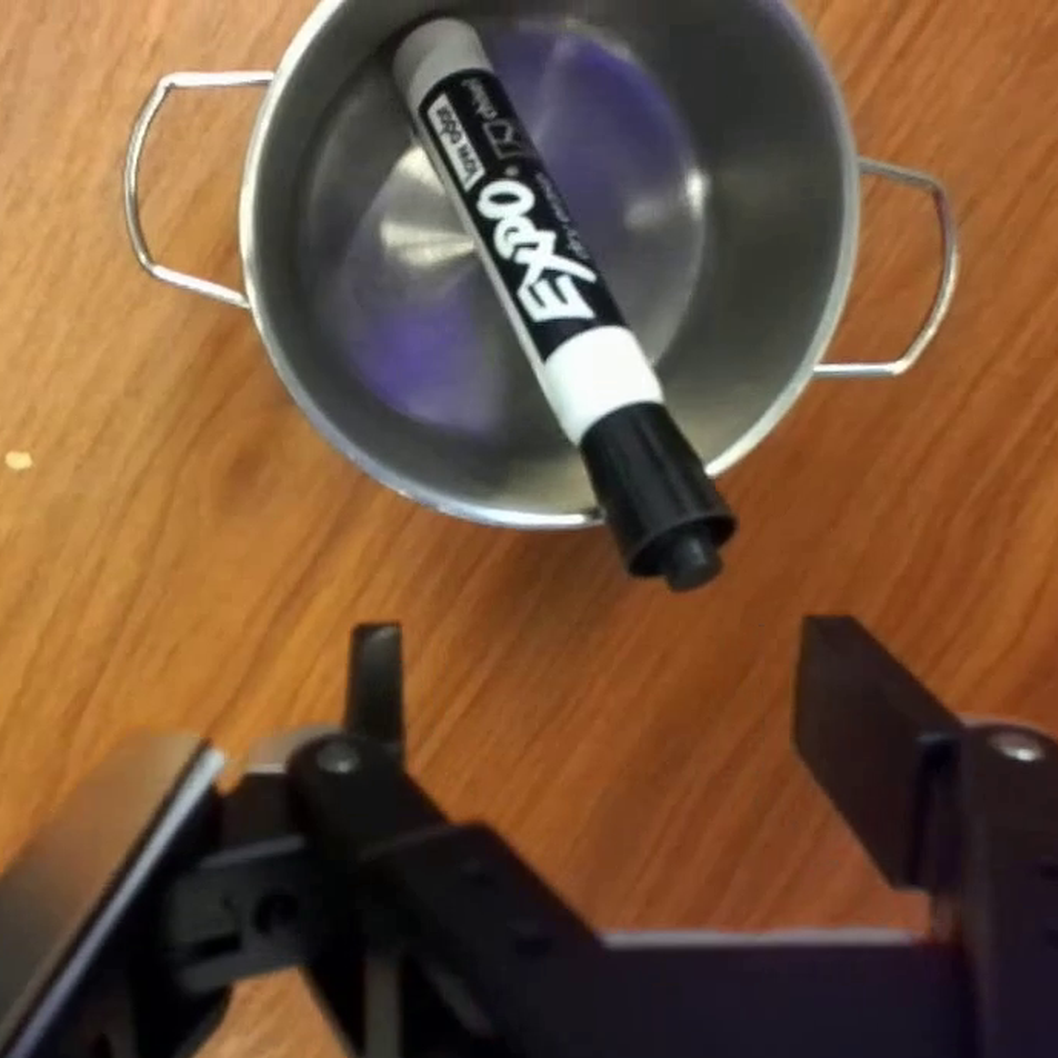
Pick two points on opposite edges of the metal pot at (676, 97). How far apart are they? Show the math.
Physical size: about 17.4 cm
Edge pixels: (143, 264), (955, 264)
Apparent size = 955 - 143 = 812 px
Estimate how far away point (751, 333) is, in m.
0.201
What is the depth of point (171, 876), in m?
0.108
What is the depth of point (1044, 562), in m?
0.257
